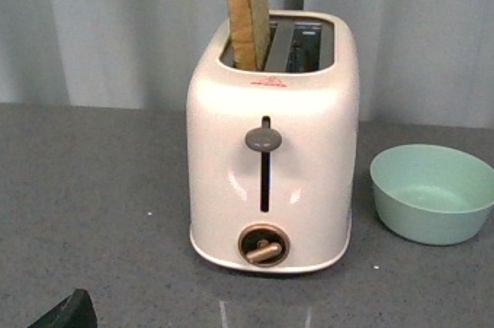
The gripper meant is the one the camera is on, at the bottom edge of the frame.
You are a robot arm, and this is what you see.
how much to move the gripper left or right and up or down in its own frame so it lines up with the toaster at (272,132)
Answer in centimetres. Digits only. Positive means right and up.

[-0.7, -8.5]

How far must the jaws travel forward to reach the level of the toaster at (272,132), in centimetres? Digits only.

26.7

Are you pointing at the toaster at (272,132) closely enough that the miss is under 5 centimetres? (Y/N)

N

